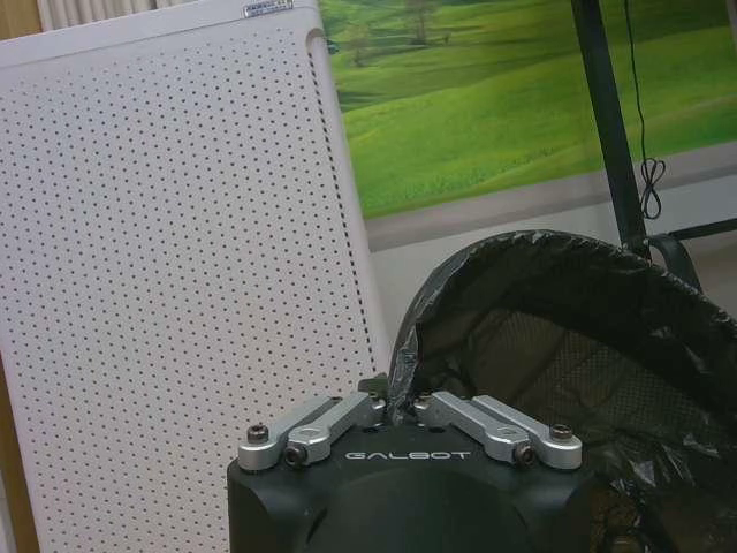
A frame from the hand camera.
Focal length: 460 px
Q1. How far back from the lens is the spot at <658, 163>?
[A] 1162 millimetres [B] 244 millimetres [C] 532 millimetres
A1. [A] 1162 millimetres

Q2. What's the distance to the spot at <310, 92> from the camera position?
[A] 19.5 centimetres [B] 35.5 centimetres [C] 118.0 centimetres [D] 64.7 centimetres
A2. [D] 64.7 centimetres

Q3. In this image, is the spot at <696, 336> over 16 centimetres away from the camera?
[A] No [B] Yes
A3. [B] Yes

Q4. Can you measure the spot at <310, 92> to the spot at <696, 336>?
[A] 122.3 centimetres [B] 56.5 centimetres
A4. [B] 56.5 centimetres

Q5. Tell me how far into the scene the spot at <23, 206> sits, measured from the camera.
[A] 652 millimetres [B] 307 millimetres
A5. [A] 652 millimetres

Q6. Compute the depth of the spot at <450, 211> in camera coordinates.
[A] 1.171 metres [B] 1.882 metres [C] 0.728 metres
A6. [A] 1.171 metres

